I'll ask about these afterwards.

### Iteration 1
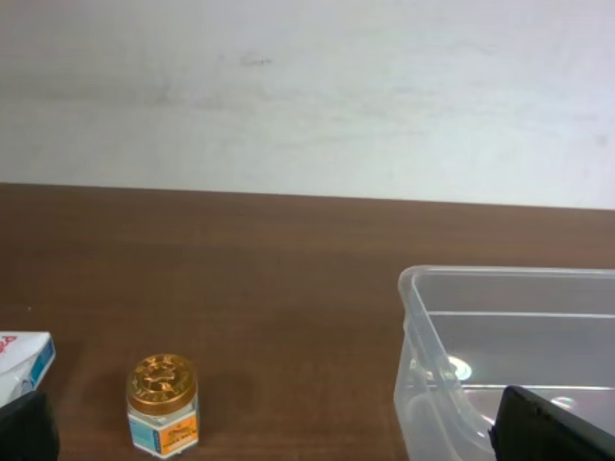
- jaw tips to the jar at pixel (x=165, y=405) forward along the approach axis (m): 0.117

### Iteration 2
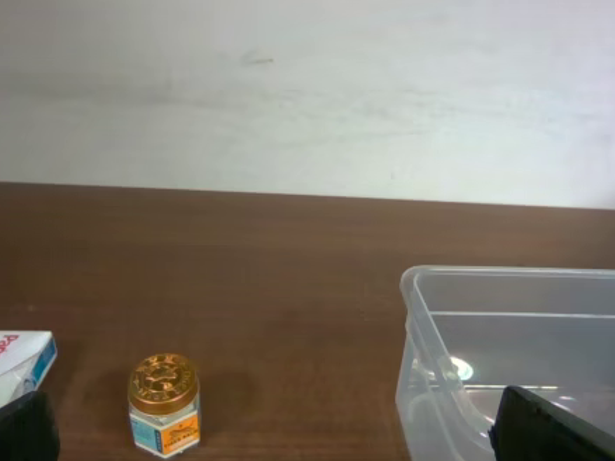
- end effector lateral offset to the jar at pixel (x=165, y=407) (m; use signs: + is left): +0.064

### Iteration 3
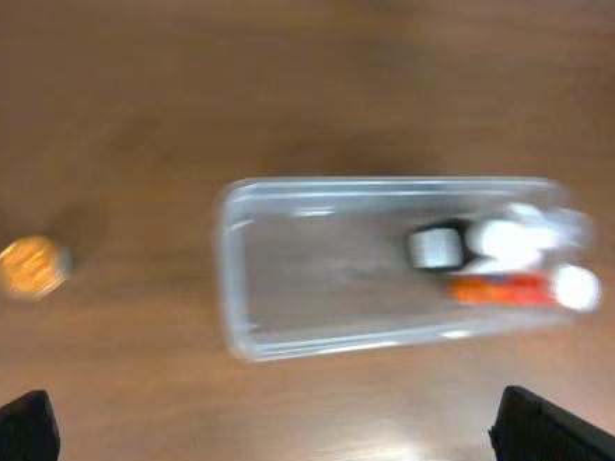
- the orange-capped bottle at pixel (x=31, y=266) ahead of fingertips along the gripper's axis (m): 0.221
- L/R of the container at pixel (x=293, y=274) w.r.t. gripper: right

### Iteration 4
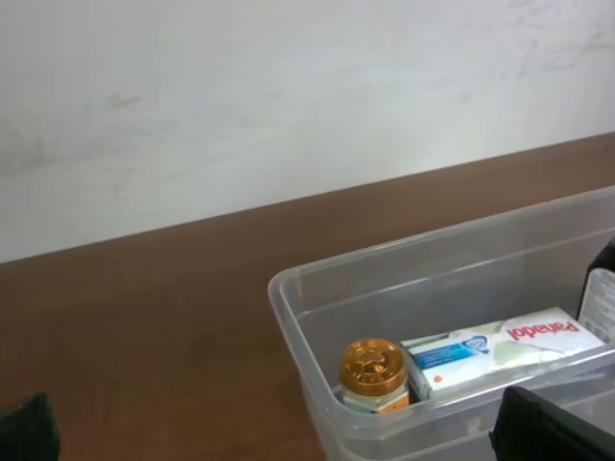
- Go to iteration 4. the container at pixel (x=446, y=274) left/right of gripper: right
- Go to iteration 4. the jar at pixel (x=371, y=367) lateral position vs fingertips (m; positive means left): -0.054
